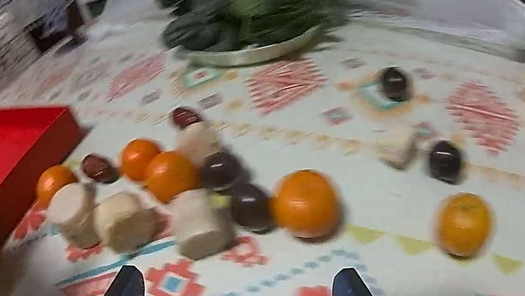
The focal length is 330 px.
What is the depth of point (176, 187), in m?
0.195
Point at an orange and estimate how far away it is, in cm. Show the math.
Location: (305, 202)
Edges: (277, 186), (337, 222)
Span in pixels = sqrt((337 - 277)**2 + (222 - 186)**2) = 70 px
Physical span ~ 3.7 cm
Depth = focal length * physical span / span in pixels = 330 * 3.7 / 70 = 17.4 cm
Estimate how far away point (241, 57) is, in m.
0.310
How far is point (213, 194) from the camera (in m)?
0.213
